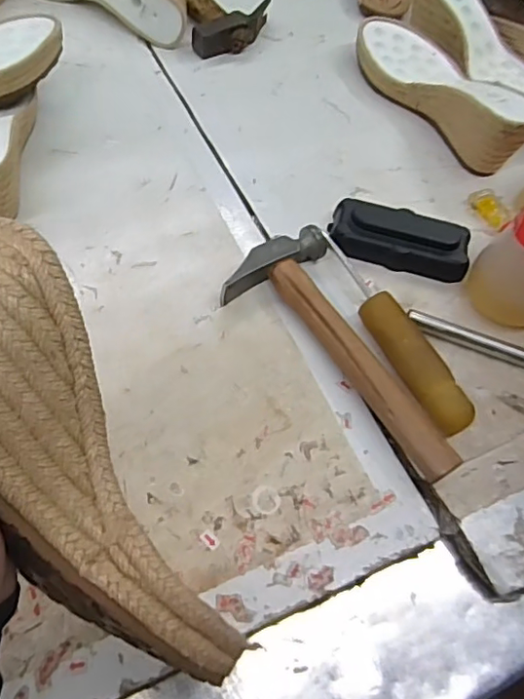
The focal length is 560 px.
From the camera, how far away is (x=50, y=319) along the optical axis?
183 millimetres

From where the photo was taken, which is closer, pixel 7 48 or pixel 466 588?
pixel 466 588

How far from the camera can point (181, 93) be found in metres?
0.527

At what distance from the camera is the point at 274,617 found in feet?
1.011

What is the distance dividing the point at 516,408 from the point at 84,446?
0.307 m

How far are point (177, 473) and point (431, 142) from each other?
401 mm

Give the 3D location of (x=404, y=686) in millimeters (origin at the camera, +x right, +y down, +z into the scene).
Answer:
(76, 181, 314)

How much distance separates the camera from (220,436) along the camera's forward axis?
0.353 metres

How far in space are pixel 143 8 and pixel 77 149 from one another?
0.193 metres

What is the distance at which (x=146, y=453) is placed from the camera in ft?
1.111

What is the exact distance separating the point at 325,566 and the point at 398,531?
0.052 metres

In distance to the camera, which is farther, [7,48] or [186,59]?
[186,59]

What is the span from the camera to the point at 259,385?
0.375 metres

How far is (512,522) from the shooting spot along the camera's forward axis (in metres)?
0.358

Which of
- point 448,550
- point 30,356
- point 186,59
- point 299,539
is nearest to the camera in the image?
point 30,356

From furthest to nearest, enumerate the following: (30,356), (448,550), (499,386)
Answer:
(499,386) → (448,550) → (30,356)

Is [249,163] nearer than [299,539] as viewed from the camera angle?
No

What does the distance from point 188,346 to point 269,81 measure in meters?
0.326

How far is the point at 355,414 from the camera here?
38.0cm

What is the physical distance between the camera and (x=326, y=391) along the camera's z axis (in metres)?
0.384

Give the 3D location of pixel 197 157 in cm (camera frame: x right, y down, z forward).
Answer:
(-5.8, -17.0, 48.5)

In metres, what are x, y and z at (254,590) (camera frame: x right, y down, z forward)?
(-0.005, 0.132, 0.311)

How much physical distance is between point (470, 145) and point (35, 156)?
0.380 metres
